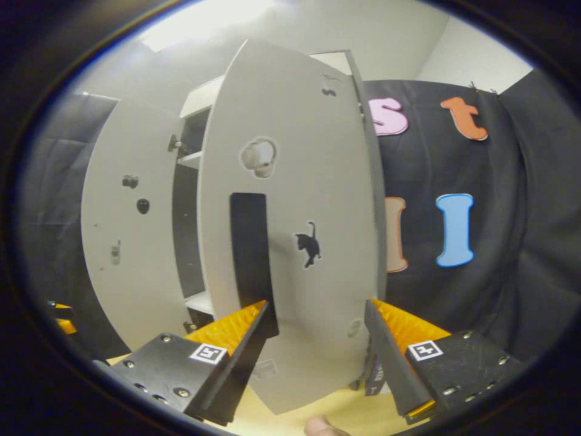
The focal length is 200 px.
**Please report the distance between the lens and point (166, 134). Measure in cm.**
Roughly 40.2 cm

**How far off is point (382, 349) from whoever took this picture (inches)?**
Roughly 3.3 in

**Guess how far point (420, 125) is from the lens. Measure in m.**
Roughly 0.576 m

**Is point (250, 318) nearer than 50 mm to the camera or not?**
Nope

